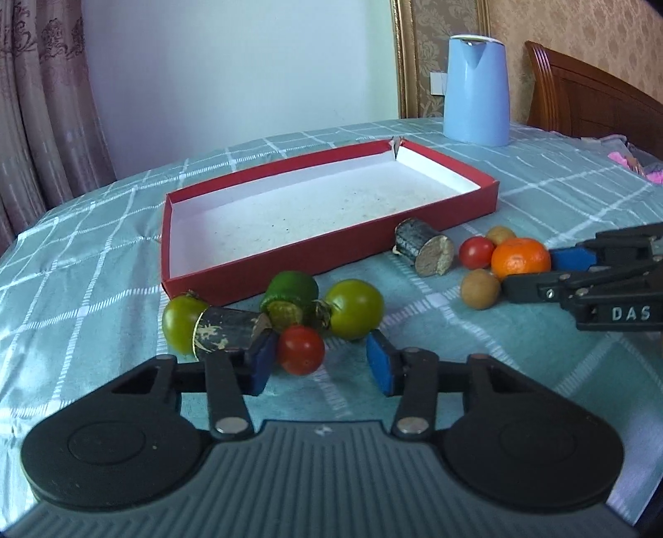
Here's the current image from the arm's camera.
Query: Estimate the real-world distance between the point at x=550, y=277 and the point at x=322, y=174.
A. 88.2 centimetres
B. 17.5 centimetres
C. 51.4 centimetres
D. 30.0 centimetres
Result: D.
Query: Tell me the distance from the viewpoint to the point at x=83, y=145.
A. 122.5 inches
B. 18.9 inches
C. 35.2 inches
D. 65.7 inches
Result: C.
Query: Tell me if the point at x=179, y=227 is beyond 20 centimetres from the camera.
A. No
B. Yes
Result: B.
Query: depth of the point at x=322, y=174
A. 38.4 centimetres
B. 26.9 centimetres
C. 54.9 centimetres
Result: A.
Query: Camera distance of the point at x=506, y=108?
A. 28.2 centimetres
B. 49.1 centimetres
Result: B.
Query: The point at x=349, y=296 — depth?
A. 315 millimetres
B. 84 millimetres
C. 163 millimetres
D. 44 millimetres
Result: C.
